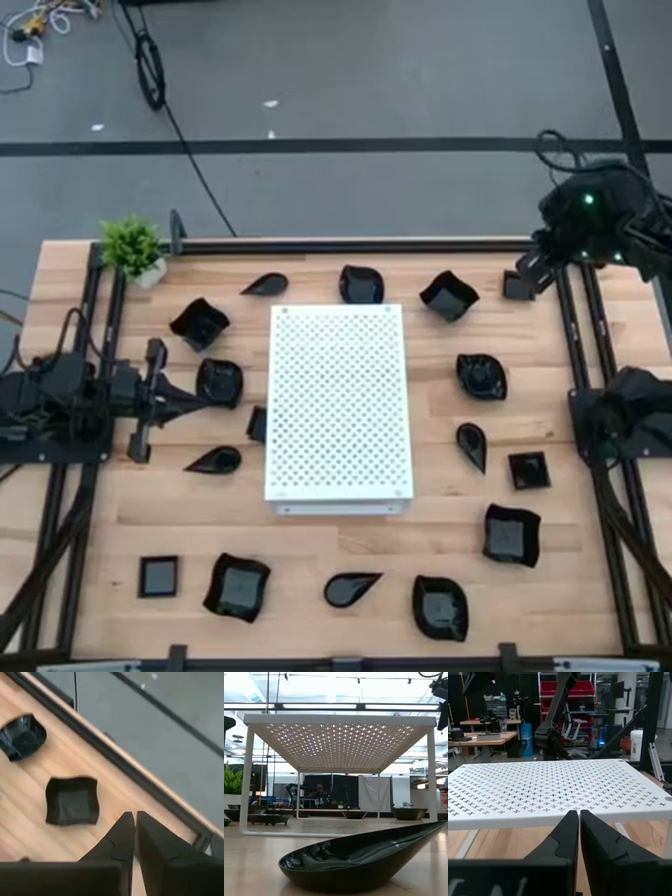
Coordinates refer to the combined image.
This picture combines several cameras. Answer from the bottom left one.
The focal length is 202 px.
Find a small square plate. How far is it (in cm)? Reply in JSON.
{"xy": [71, 800], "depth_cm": 38.1}
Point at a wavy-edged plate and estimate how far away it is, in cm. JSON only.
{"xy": [20, 735], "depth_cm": 39.1}
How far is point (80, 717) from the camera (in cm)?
43.7
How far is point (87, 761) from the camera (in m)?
0.417
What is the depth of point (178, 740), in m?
1.561
